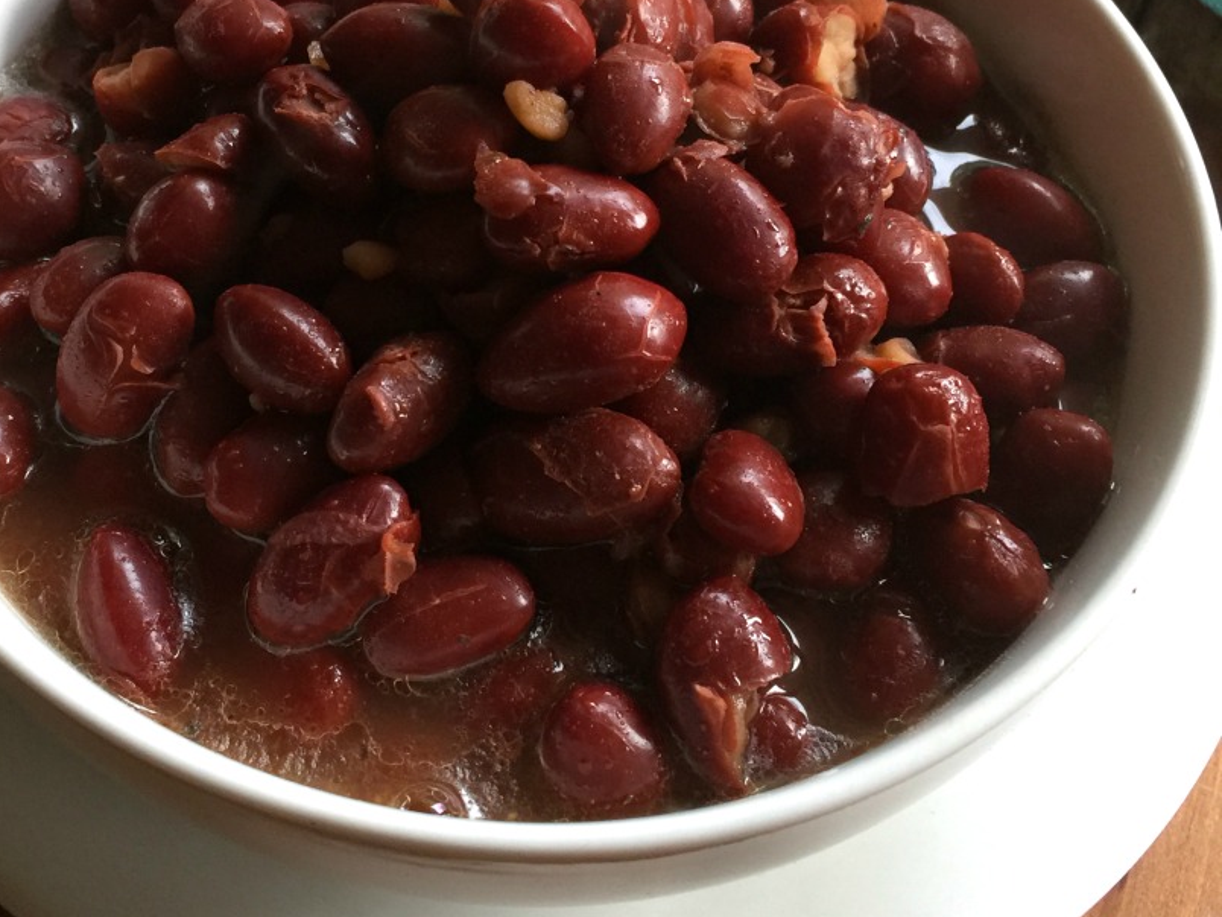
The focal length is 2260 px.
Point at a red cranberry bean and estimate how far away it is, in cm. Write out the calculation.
Location: (584, 345)
Opposite edges: (479, 387), (684, 309)
Apparent size = sqrt((684 - 479)^2 + (387 - 309)^2) = 219 px
Actual size ≈ 2.5 cm
Distance = focal length * actual size / apparent size = 2260 * 2.5 / 219 = 25.8 cm
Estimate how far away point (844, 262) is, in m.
0.27
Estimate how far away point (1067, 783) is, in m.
0.28
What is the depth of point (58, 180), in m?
0.29
